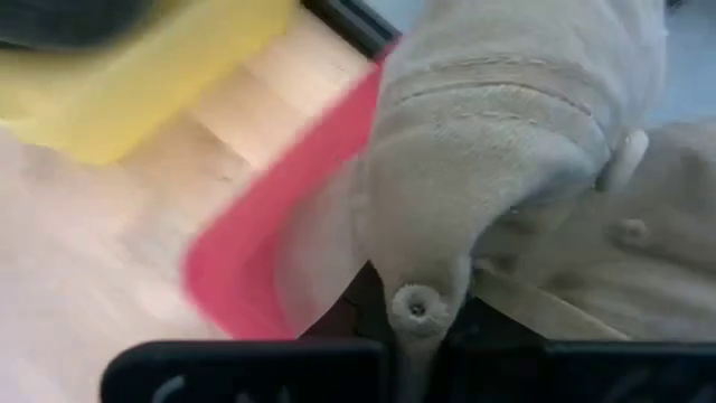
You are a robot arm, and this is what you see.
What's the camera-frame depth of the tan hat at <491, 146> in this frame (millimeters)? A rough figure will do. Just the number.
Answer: 84
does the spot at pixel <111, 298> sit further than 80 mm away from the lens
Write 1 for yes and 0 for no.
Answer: 1
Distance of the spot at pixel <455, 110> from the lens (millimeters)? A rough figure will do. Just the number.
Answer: 89
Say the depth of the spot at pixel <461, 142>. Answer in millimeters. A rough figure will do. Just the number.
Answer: 85
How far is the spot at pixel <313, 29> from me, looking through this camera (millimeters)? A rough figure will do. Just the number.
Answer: 254
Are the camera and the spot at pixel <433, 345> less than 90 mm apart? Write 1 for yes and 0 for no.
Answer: 1
